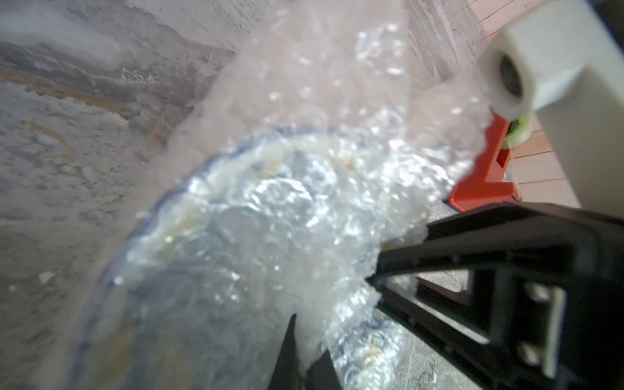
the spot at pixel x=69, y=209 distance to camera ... 80 millimeters
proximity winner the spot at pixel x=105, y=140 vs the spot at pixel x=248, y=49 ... The spot at pixel x=105, y=140
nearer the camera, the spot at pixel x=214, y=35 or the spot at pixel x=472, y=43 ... The spot at pixel x=214, y=35
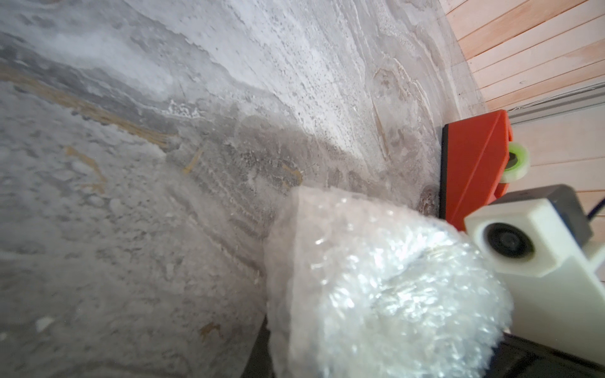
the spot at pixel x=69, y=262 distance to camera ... 67 millimeters
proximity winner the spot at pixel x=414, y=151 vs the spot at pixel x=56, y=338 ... The spot at pixel x=56, y=338
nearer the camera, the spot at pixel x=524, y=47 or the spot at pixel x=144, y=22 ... The spot at pixel x=144, y=22
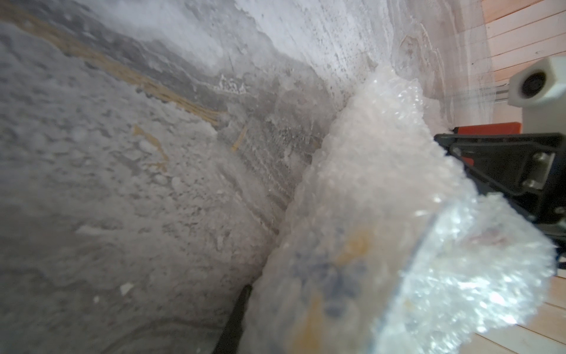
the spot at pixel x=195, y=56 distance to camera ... 73 millimeters
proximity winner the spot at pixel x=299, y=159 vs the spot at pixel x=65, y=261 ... The spot at pixel x=65, y=261
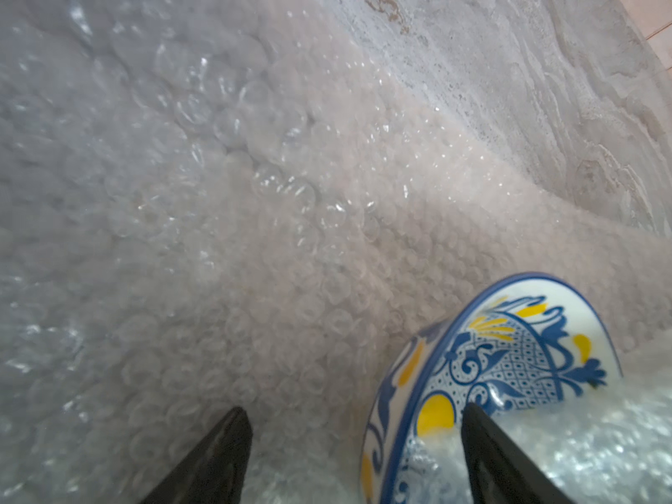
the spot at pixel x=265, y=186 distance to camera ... 112 millimeters
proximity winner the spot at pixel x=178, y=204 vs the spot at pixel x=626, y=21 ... The spot at pixel x=178, y=204
